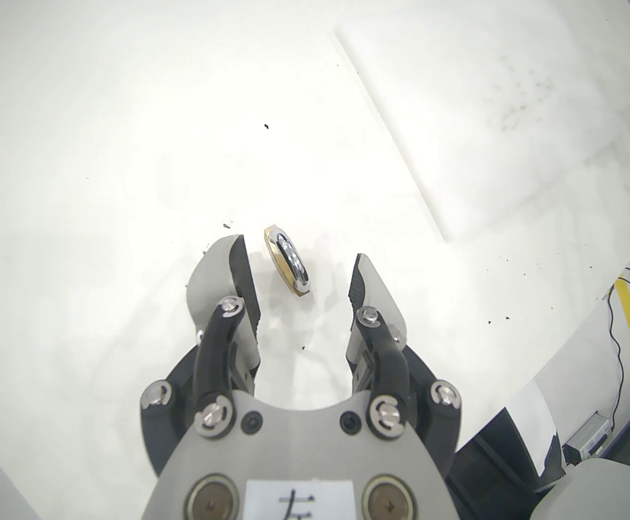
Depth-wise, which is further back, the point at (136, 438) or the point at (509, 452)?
point at (509, 452)

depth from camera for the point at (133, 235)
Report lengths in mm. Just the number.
153

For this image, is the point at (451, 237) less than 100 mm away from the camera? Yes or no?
No

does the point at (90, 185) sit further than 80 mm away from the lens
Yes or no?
Yes

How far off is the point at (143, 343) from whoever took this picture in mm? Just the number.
152

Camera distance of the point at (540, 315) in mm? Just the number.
209

